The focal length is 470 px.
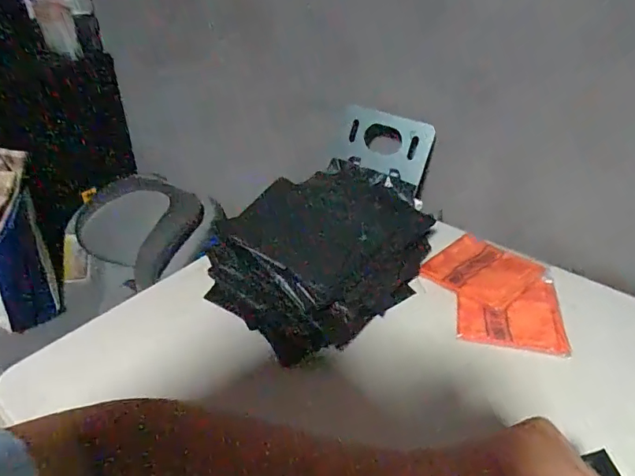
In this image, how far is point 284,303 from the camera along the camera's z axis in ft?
1.705

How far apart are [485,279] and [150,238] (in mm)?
835

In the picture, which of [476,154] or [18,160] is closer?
[476,154]

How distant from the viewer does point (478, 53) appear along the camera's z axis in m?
0.586

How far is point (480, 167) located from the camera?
0.706m

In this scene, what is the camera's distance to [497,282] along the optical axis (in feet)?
1.969

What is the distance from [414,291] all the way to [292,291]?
179 mm

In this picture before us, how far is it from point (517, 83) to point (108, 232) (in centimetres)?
95.8

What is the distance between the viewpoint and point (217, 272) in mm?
554

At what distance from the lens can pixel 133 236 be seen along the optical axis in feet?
3.769

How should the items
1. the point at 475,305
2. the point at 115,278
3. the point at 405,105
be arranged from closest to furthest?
the point at 475,305
the point at 405,105
the point at 115,278

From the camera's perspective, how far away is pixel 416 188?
0.712 meters

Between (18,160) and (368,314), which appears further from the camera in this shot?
(18,160)

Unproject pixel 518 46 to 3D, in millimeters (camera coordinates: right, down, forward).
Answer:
(251, -240, 583)

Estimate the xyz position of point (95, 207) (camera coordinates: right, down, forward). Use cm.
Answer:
(-51.6, -7.1, 108.3)

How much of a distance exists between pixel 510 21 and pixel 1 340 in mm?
1287

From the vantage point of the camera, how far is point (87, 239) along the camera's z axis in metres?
1.159

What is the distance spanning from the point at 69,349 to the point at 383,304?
0.385 metres

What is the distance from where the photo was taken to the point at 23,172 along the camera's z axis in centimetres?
100.0

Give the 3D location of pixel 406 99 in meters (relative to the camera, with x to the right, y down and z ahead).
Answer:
(0.125, -0.196, 0.659)

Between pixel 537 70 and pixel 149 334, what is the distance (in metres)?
0.585

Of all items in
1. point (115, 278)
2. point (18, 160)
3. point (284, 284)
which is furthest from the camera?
point (115, 278)
